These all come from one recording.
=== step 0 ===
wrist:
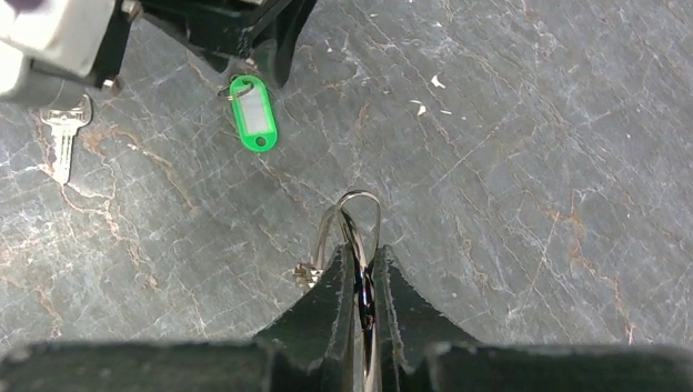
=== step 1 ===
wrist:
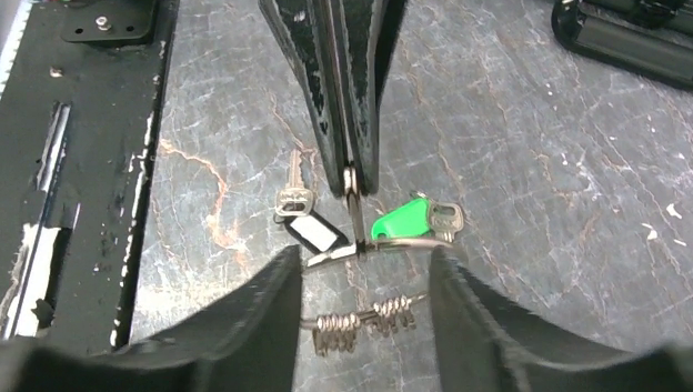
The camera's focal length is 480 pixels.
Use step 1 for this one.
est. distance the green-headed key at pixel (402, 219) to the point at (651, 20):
25.1 centimetres
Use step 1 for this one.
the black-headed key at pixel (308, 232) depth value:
31.0 centimetres
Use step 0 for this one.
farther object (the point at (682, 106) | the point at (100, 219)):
the point at (682, 106)
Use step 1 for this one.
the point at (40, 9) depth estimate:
40.9 centimetres
